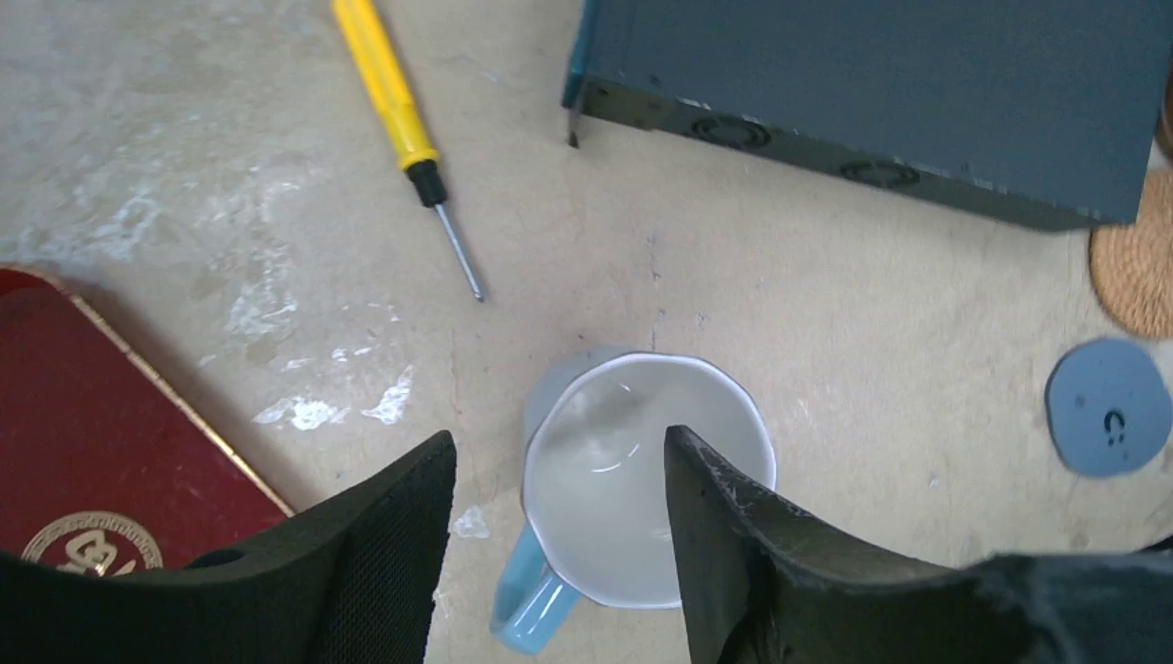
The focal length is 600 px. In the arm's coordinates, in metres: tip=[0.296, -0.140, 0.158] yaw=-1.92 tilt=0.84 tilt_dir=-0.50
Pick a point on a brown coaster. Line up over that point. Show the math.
Brown coaster: pixel (1130, 248)
Where the gripper would land: (530, 389)
Gap right in the image ≈ 0.346 m
Gap up in the image ≈ 0.077 m
Image right, in the arm's axes = (cos(yaw), sin(yaw)) = (cos(-1.92), sin(-1.92)) = (-0.342, -0.940)
Image up, in the arm's axes = (-sin(yaw), cos(yaw)) = (0.940, -0.342)
Move = gap right * image right + gap up * image up = 0.346 * (-0.342, -0.940) + 0.077 * (0.940, -0.342) = (-0.046, -0.352) m
New position = tip + move = (0.296, -0.140) + (-0.046, -0.352) = (0.250, -0.492) m
Distance to move = sqrt((-0.046)^2 + (-0.352)^2) = 0.355 m
Lined up before the move (within 0.02 m)? 0.355 >= 0.02, so no
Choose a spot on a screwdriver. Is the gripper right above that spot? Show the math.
Screwdriver: pixel (368, 42)
Where the gripper would land: (530, 389)
Gap right in the image ≈ -0.071 m
Gap up in the image ≈ 0.153 m
Image right, in the arm's axes = (cos(yaw), sin(yaw)) = (cos(-1.92), sin(-1.92)) = (-0.342, -0.940)
Image up, in the arm's axes = (-sin(yaw), cos(yaw)) = (0.940, -0.342)
Move = gap right * image right + gap up * image up = -0.071 * (-0.342, -0.940) + 0.153 * (0.940, -0.342) = (0.168, 0.014) m
New position = tip + move = (0.296, -0.140) + (0.168, 0.014) = (0.464, -0.126) m
Distance to move = sqrt(0.168^2 + 0.014^2) = 0.169 m
Lined up (within 0.02 m)? 0.169 >= 0.02, so no
